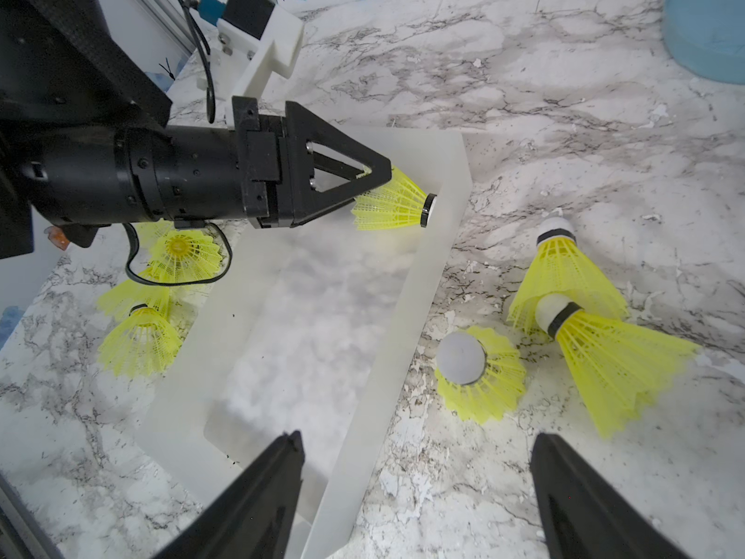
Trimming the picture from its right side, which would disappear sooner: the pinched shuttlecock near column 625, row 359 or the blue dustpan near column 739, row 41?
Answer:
the blue dustpan
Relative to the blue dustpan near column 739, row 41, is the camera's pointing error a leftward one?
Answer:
yes
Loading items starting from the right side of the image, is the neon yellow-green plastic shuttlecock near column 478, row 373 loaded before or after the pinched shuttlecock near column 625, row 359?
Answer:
after
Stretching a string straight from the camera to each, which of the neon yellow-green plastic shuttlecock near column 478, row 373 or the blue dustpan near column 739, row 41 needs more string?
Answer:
the blue dustpan
